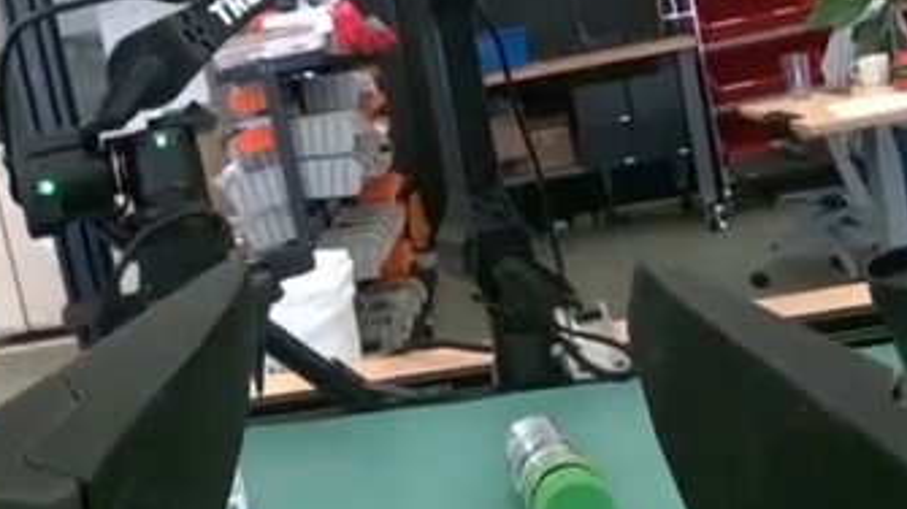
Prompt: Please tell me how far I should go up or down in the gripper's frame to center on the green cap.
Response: down 30.9 cm

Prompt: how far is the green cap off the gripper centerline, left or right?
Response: right 11.3 cm

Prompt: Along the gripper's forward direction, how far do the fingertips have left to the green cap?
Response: 30.2 cm

